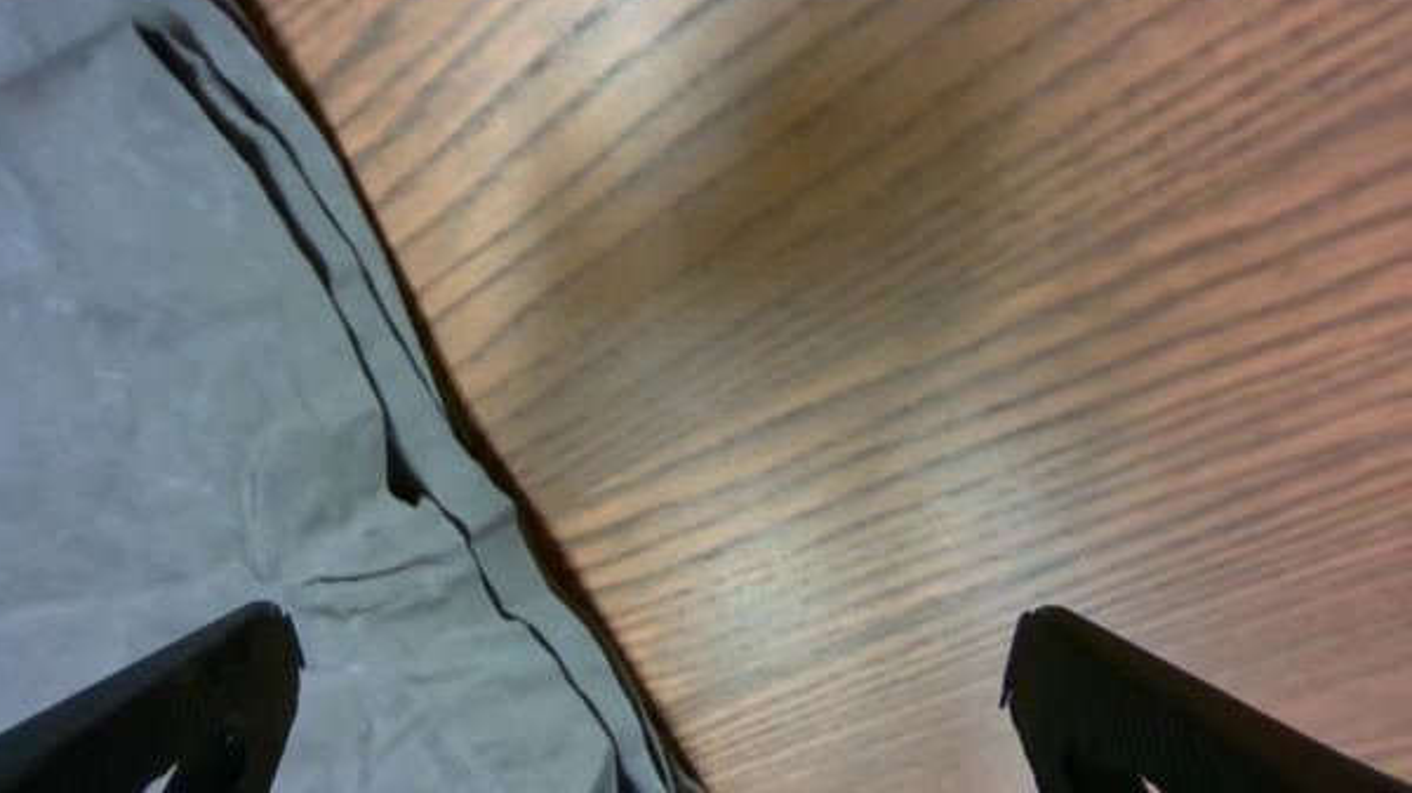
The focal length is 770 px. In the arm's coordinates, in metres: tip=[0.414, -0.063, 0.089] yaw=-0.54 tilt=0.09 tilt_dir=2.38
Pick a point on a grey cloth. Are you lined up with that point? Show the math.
Grey cloth: pixel (175, 401)
Spot straight below the gripper: (687, 353)
Error right in the image ~ -0.137 m
Error up in the image ~ -0.020 m
Image right, in the arm's axes = (cos(yaw), sin(yaw)) = (cos(-0.54), sin(-0.54)) = (0.858, -0.514)
Image up, in the arm's axes = (-sin(yaw), cos(yaw)) = (0.514, 0.858)
Move = error right * image right + error up * image up = -0.137 * (0.858, -0.514) + (-0.020) * (0.514, 0.858) = (-0.128, 0.053) m
Goal = tip + move = (0.414, -0.063) + (-0.128, 0.053) = (0.286, -0.010) m
Length of the move = sqrt((-0.128)**2 + 0.053**2) = 0.139 m
Lined up (within 0.02 m)? 0.139 >= 0.02, so no
